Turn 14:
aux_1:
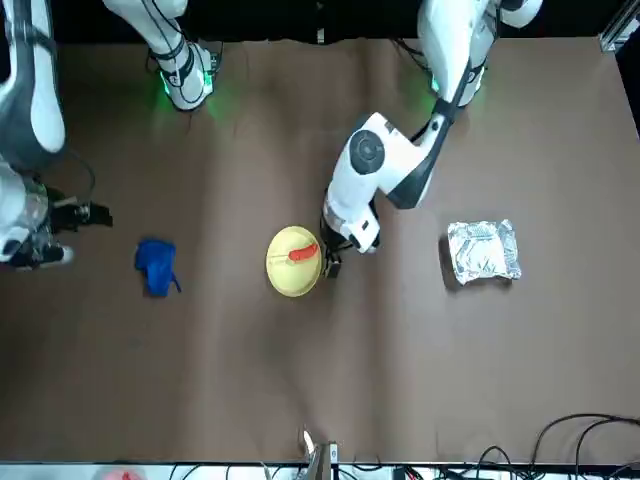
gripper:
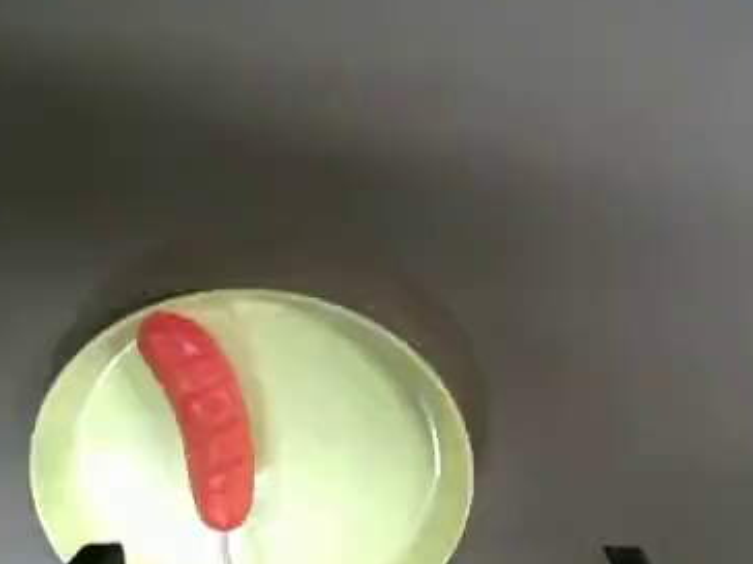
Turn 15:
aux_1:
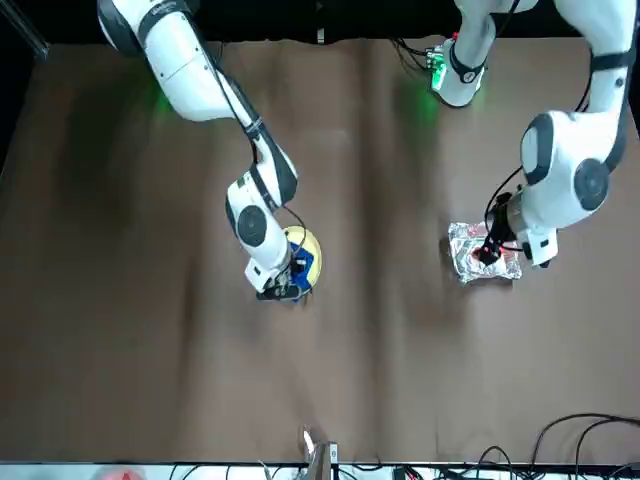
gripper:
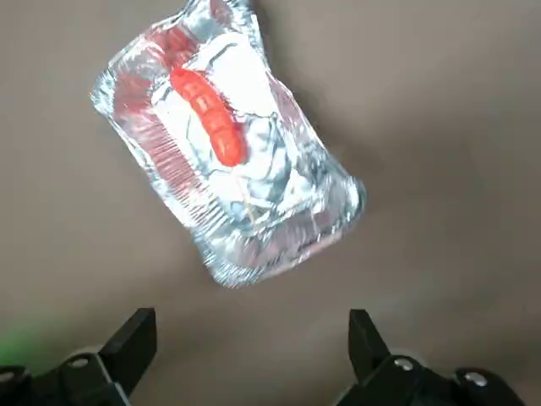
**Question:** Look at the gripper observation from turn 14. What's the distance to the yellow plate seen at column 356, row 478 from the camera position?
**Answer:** Approx. 14.4 inches

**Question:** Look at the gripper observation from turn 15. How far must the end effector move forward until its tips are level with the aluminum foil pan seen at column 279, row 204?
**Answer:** Approx. 6.7 inches

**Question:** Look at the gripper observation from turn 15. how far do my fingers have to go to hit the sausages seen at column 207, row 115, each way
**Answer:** Left 2.1 inches / up 4.6 inches / forward 6.2 inches

